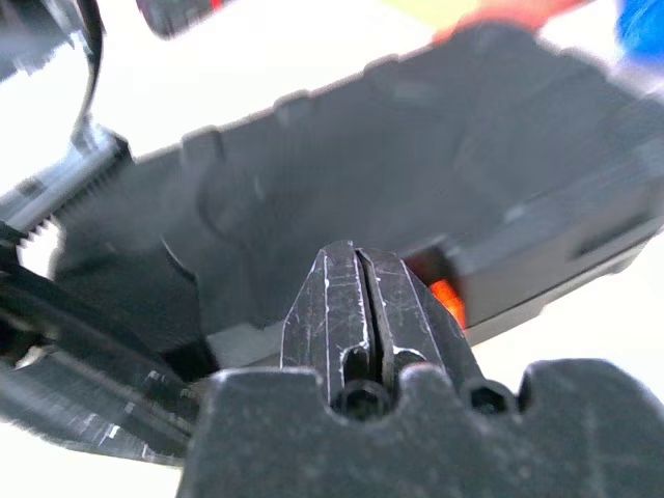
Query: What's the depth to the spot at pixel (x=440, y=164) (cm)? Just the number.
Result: 16.7
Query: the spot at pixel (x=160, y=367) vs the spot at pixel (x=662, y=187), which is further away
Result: spot at pixel (x=662, y=187)
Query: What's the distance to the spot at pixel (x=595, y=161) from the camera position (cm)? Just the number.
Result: 14.7
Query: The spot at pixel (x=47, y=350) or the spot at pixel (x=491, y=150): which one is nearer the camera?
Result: spot at pixel (x=47, y=350)
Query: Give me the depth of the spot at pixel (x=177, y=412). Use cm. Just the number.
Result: 10.7
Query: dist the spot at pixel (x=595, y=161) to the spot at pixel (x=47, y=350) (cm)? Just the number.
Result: 18.3
